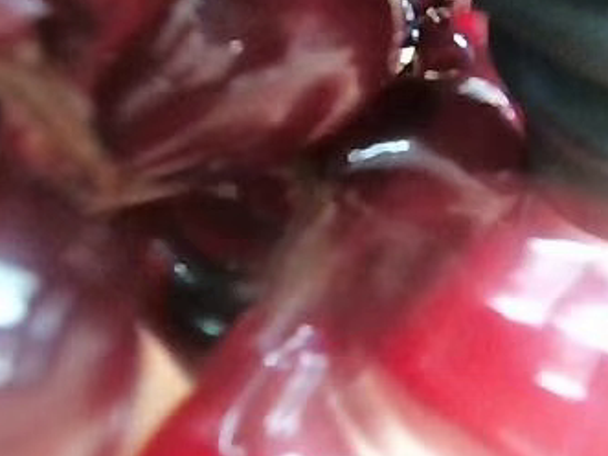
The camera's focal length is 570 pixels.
distance camera the spot at pixel 101,353
(Unit: m)
0.088 m
Tell me the distance from the camera to the spot at pixel 539,135. (Unit: m)
0.086 m
Estimate how far from the lens the spot at pixel 146,120 is. (Unit: m)
0.088 m
Please report the distance between the lens and the spot at pixel 489,13. (Unit: m)
0.077 m
